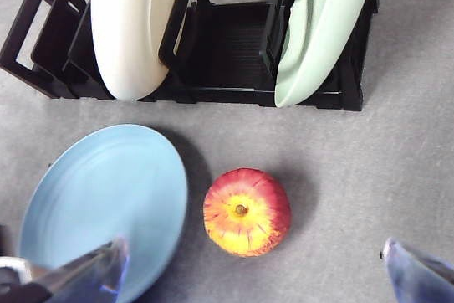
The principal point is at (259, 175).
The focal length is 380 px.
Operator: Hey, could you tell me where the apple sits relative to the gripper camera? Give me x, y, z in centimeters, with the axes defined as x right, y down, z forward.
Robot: (-0.9, 2.9, 28.8)
